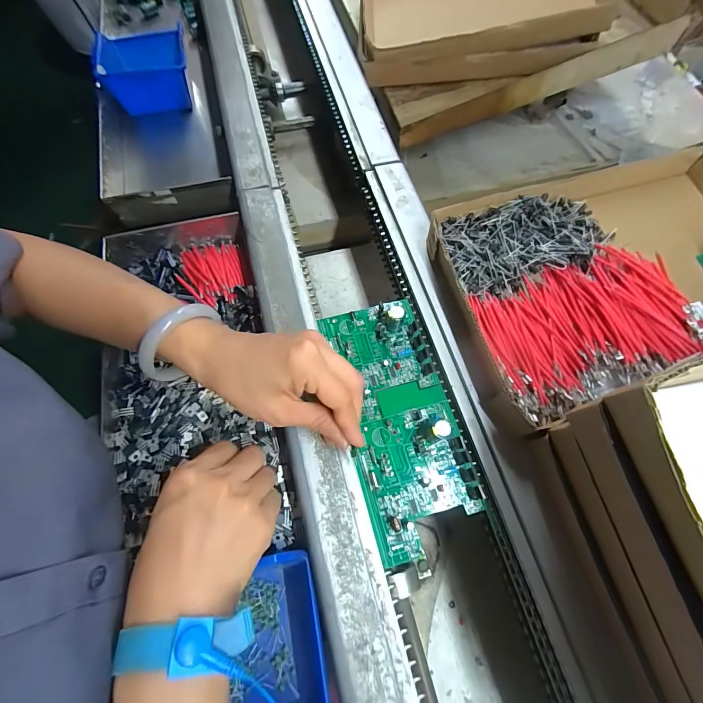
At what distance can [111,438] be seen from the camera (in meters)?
0.312

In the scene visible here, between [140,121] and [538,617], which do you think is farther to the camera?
[140,121]

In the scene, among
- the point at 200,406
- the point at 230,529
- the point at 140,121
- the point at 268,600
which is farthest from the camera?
the point at 140,121

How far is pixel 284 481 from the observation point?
1.046 feet

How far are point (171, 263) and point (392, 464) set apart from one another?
33.7 centimetres

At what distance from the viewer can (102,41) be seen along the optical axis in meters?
0.503

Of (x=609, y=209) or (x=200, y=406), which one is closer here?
(x=200, y=406)

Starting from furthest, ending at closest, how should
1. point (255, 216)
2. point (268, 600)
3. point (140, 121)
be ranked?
point (140, 121)
point (255, 216)
point (268, 600)

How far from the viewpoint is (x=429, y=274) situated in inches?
14.14

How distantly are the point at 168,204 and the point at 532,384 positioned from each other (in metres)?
0.446

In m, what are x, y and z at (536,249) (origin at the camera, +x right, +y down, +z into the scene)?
(0.181, -0.099, 0.342)

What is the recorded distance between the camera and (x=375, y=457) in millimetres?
297

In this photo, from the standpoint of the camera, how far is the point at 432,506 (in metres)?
0.284

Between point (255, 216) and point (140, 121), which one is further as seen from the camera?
point (140, 121)

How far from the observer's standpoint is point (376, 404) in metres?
0.316

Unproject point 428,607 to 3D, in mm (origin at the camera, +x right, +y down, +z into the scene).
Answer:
(76, 251, 344)

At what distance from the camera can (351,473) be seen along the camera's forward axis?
0.290m

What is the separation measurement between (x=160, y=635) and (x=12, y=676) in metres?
0.063

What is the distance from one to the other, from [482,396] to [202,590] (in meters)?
0.246

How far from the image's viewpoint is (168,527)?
0.715 feet

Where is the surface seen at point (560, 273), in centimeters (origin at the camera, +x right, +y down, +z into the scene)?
(20.2, -7.5, 33.9)

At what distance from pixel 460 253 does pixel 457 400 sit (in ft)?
0.475

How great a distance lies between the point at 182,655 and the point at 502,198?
0.434 metres
